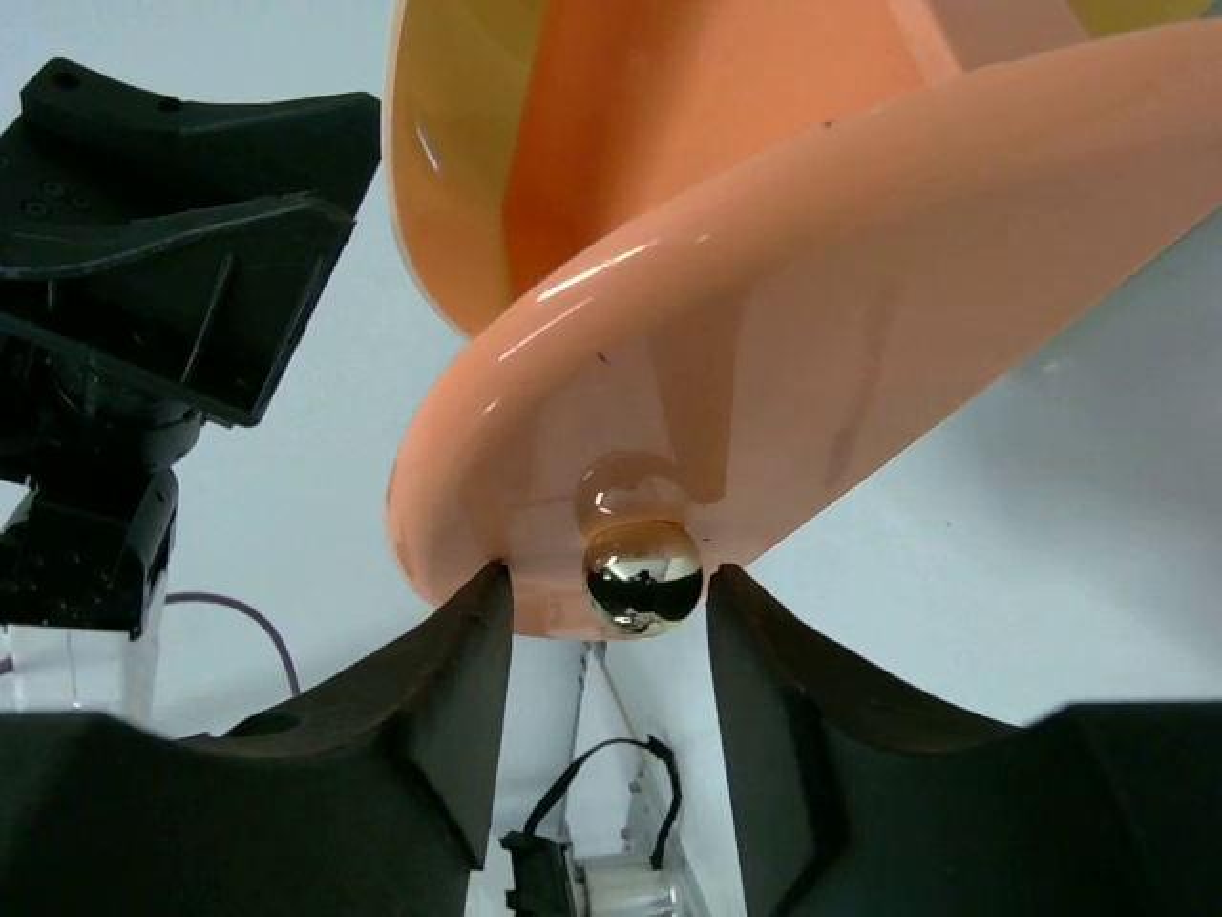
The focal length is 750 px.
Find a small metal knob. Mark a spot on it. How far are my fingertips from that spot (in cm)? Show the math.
Where the fingertips would meet: at (610, 577), depth: about 14.9 cm
Small metal knob: at (642, 564), depth: about 13.2 cm
Ahead = object depth - fingertip depth = 13.2 - 14.9 = -1.7 cm
Right of the fingertips: about 0.6 cm
Down from the fingertips: about -0.5 cm
Distance = sqrt(ahead^2 + right^2 + down^2) = sqrt((-1.7)^2 + 0.6^2 + (-0.5)^2) = 1.9 cm
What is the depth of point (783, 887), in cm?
8.6
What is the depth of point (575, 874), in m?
0.631
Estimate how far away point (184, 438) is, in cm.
31.4
